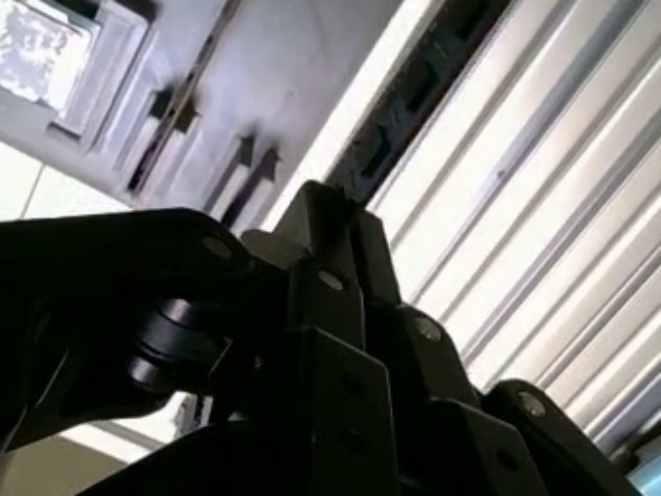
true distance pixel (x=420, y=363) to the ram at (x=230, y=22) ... 19.3 centimeters
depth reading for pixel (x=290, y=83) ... 28.0 centimeters
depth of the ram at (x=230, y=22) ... 26.8 centimeters
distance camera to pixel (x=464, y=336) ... 34.6 centimeters
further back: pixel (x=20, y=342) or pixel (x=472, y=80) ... pixel (x=472, y=80)
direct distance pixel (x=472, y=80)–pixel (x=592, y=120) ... 5.0 centimeters
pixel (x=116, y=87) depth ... 26.9 centimeters
